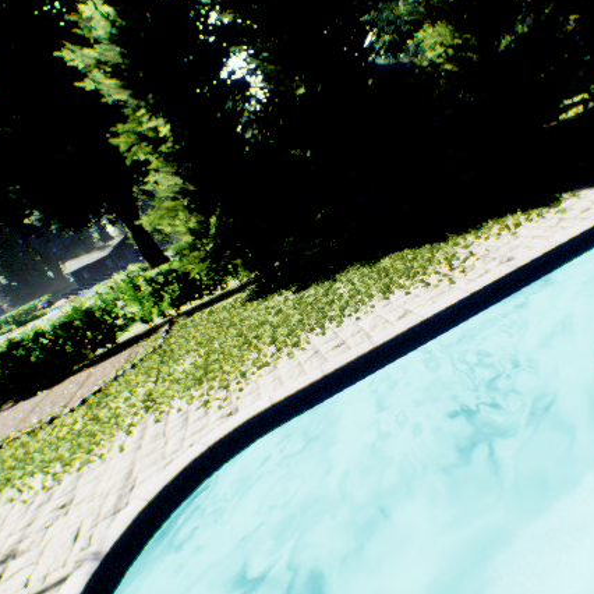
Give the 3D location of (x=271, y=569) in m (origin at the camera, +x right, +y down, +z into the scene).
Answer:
(-0.34, 3.93, 6.43)

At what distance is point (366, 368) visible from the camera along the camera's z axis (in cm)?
644

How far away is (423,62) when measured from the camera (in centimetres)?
1552

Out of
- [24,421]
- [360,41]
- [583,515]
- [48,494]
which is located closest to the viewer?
[583,515]

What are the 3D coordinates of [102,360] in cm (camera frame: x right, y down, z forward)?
(-625, 210, 1532)

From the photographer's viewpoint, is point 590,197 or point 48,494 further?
point 590,197

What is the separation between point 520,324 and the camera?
676 centimetres

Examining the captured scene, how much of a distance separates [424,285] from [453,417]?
2.29 m

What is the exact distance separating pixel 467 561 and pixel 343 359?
3.20 meters

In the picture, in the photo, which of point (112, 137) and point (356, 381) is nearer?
point (356, 381)

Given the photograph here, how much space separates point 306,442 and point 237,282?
1168 centimetres

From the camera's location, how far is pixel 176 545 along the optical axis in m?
5.59

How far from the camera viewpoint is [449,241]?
30.9 feet

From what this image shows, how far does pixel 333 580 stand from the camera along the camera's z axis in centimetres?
668

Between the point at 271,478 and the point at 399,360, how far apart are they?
8.26 ft

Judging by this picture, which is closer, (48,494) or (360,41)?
(48,494)

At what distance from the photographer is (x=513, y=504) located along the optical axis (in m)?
6.10

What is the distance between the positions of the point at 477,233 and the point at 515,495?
5106 millimetres

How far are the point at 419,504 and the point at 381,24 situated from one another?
94.0ft

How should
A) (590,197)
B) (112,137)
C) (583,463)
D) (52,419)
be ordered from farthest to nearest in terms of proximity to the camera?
(112,137) > (52,419) > (590,197) > (583,463)

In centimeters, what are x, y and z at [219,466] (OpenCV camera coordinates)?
(-101, 228, 609)

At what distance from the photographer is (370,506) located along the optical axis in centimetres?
686

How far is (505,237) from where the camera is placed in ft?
26.5
